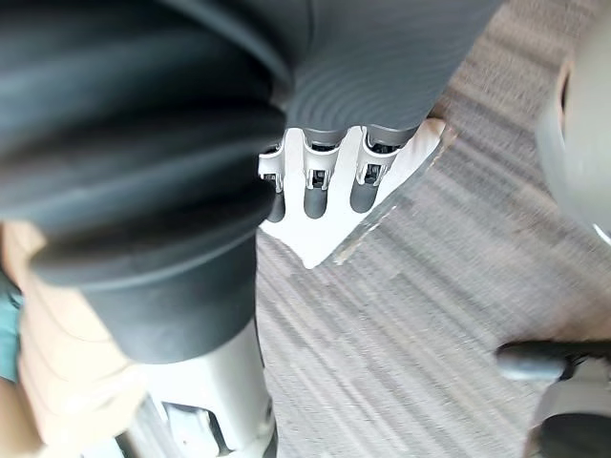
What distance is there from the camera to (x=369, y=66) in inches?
2.88

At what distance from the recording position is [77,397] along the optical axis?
82.6 cm

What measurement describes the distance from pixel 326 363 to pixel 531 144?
23.52 inches

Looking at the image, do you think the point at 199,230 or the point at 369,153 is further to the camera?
the point at 369,153

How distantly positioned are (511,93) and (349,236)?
0.37 meters

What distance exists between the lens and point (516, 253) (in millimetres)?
491

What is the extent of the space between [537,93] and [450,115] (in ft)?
0.40

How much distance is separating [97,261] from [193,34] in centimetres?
4.2

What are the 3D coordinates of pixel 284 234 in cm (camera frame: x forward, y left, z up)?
(72.8, 3.3, 1.6)

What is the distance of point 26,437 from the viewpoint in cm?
88.5

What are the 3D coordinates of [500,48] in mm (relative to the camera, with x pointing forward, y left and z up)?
(471, -331, 315)

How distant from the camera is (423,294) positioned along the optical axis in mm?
575

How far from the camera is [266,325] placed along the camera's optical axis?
806mm

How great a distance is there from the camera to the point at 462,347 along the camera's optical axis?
0.55 metres

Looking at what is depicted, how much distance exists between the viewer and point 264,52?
0.05 m

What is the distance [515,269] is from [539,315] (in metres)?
0.08

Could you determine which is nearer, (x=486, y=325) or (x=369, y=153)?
(x=369, y=153)

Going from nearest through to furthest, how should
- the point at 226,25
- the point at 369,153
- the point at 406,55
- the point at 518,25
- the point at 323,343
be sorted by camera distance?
the point at 226,25 < the point at 406,55 < the point at 369,153 < the point at 518,25 < the point at 323,343

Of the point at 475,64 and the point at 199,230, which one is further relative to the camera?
the point at 475,64

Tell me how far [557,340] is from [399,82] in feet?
1.95

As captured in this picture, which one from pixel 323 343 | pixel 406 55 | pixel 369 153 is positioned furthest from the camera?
pixel 323 343

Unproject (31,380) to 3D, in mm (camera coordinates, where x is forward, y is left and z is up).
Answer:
(833, 775, -406)

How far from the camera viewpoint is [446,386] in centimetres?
56.8
